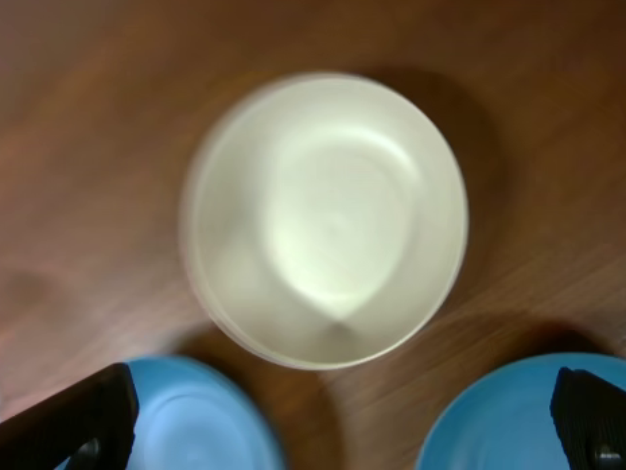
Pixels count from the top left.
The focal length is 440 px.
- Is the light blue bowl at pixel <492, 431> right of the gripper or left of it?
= right
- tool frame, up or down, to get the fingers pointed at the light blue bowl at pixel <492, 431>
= down
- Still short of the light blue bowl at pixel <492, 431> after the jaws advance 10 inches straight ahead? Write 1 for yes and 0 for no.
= 0
